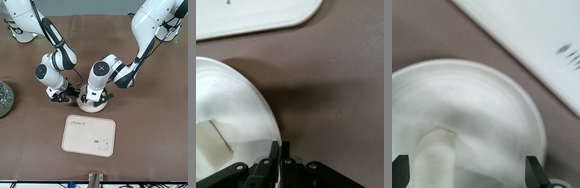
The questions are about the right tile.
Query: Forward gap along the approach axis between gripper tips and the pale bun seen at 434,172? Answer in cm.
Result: Around 0.7 cm to go.
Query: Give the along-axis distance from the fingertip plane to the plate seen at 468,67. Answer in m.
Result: 0.030 m.
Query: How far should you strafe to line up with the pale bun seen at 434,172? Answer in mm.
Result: Approximately 29 mm to the left.
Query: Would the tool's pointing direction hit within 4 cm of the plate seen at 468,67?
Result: No
